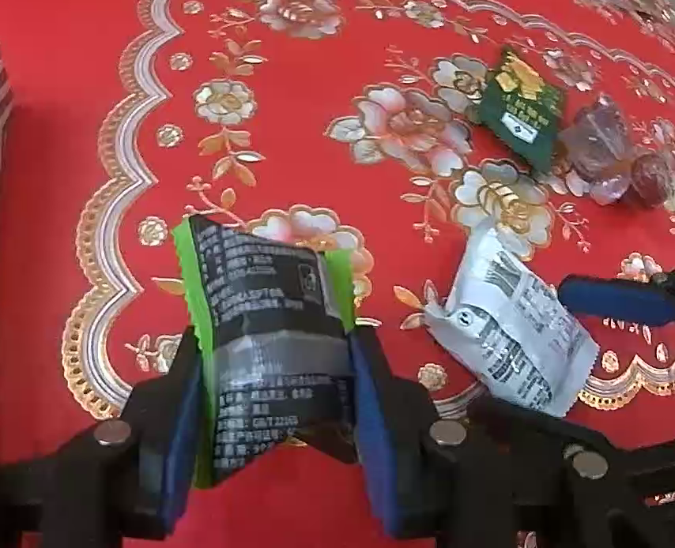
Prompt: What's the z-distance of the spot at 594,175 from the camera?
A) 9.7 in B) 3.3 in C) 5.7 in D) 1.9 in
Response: A) 9.7 in

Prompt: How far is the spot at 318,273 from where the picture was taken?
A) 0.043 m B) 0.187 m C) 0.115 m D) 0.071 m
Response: C) 0.115 m

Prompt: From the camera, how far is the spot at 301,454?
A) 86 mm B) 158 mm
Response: B) 158 mm

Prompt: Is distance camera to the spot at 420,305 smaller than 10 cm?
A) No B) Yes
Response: A) No

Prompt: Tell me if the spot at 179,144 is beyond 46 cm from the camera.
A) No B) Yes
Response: A) No

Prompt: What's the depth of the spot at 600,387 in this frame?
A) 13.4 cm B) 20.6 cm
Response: B) 20.6 cm

